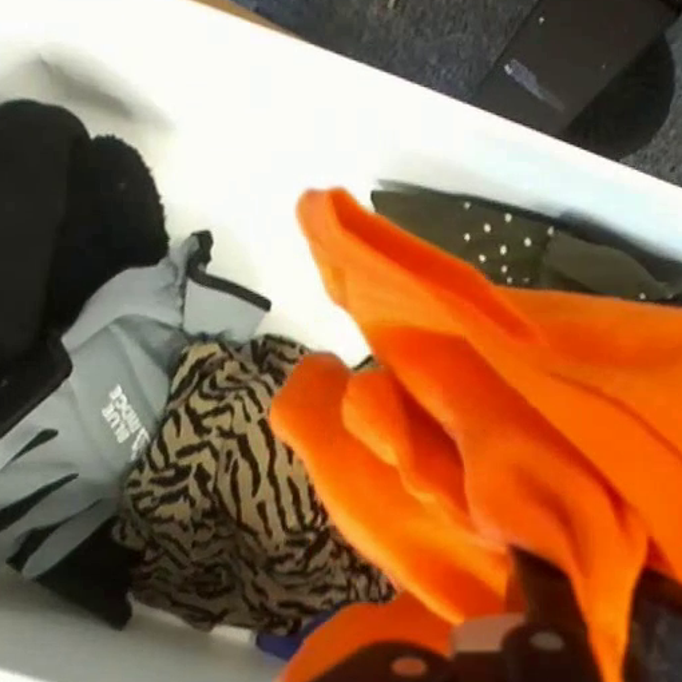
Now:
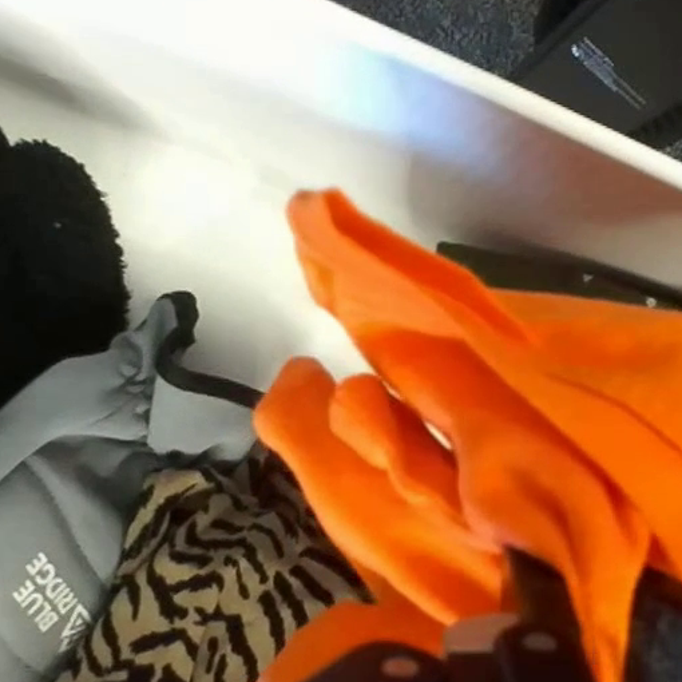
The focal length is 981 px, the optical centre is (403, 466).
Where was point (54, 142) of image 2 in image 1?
[119, 136]
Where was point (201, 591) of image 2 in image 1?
[219, 416]
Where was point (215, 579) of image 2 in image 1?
[229, 409]
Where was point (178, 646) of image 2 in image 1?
[206, 452]
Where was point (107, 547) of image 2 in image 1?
[159, 391]
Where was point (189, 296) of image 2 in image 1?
[208, 232]
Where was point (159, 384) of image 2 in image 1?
[189, 285]
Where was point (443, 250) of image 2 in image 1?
[376, 196]
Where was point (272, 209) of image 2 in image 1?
[261, 176]
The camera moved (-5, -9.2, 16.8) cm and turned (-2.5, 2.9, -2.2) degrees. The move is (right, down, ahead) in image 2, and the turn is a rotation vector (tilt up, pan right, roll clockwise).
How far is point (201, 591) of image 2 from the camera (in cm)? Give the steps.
In image 1: (219, 416)
Lens distortion: small
Without the rotation = (219, 416) rotated by (2.5, -2.9, 2.2) degrees = (169, 364)
Disparity in y = 364 - 591 = -227 px
Pixels from centre = 364 - 466 = -102 px
Depth = (focal length * move down - pixels from centre * move ahead) / disparity = (981 * (-9.2) - (-102) * 16.8) / (-227) = (-9025.2 - (-1713.6)) / (-227) = -7311.6 / (-227) = 32.2 cm
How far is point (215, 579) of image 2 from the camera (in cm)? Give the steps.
In image 1: (229, 409)
Lens distortion: small
Without the rotation = (229, 409) rotated by (2.5, -2.9, 2.2) degrees = (180, 357)
Disparity in y = 357 - 579 = -222 px
Pixels from centre = 357 - 466 = -109 px
Depth = (focal length * move down - pixels from centre * move ahead) / disparity = (981 * (-9.2) - (-109) * 16.8) / (-222) = (-9025.2 - (-1831.2)) / (-222) = -7194 / (-222) = 32.4 cm
